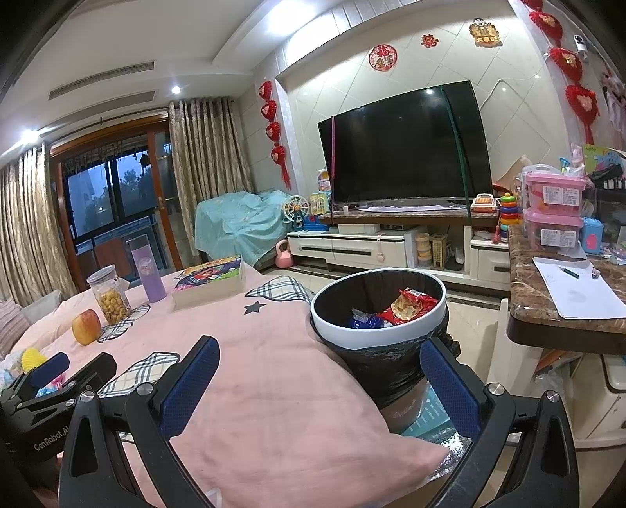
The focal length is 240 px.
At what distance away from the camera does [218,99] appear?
2.345 meters

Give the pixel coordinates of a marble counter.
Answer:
(548, 309)

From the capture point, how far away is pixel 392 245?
1.426 m

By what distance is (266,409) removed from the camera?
0.214 m

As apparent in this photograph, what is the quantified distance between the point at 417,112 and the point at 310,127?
116.2 centimetres

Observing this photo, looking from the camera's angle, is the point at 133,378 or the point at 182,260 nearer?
the point at 133,378

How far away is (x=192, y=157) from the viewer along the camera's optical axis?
2330mm

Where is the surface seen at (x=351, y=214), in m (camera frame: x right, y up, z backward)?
(0.236, 0.376, -1.651)

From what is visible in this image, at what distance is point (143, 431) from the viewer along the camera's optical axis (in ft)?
0.132

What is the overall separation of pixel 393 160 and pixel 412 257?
0.636 metres

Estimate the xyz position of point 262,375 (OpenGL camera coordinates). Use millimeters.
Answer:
(-67, -129, -266)

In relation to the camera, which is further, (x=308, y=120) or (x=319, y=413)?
(x=308, y=120)

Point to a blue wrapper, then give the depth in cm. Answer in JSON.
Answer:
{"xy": [362, 321], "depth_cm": 32.9}

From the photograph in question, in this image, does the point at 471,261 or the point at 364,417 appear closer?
the point at 364,417

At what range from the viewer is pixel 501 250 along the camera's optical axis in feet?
3.018

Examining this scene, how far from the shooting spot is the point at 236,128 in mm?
2658

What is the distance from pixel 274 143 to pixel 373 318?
237.5 centimetres

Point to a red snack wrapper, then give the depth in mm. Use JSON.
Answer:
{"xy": [411, 305], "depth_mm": 330}

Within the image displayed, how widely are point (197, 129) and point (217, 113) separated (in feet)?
1.204

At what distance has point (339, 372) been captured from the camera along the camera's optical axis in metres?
0.252

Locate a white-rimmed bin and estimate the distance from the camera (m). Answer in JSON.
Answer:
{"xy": [344, 338], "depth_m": 0.277}
